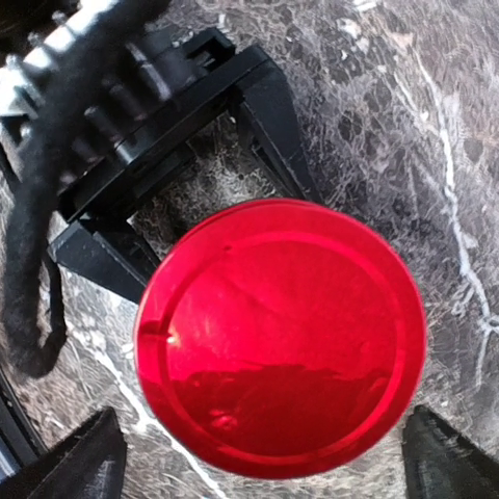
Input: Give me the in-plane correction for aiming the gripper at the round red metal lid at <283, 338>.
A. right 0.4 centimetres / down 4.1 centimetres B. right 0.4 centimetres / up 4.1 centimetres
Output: B. right 0.4 centimetres / up 4.1 centimetres
